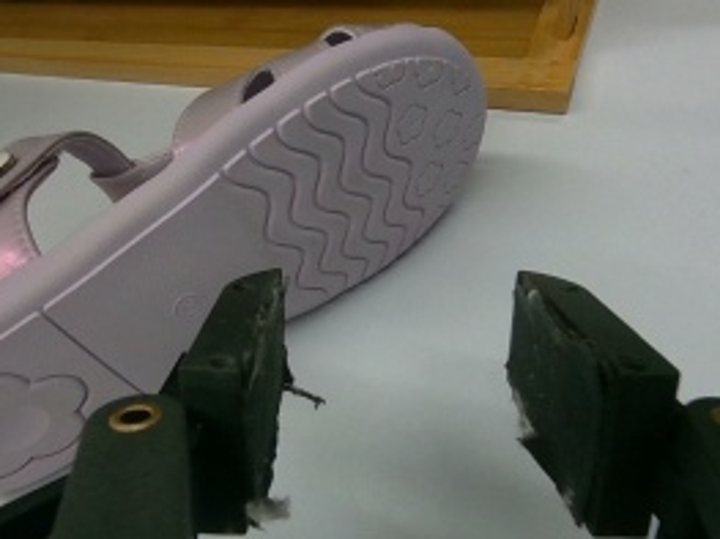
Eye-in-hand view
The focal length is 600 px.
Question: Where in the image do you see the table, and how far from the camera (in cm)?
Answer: (x=392, y=387), 15.8 centimetres

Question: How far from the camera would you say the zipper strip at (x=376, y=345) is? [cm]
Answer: Not visible.

